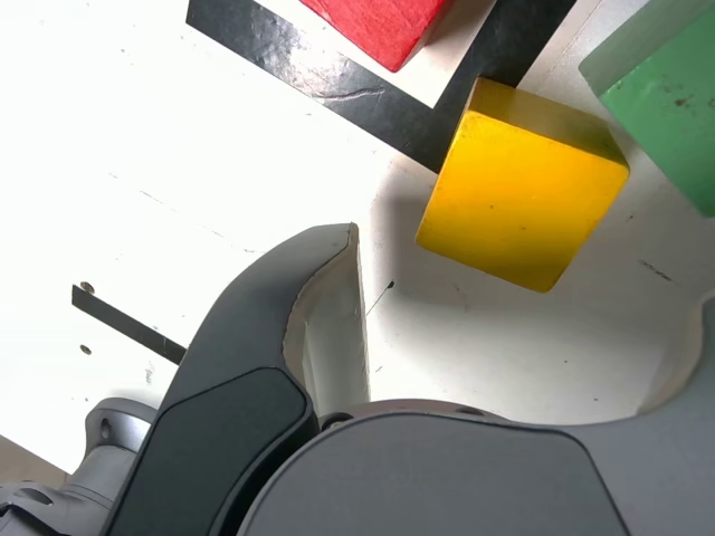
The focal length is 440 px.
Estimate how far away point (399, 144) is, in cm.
15.1
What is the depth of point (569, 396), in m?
0.19
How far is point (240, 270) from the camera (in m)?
0.21
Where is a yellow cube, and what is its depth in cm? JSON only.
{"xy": [522, 200], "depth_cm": 10.8}
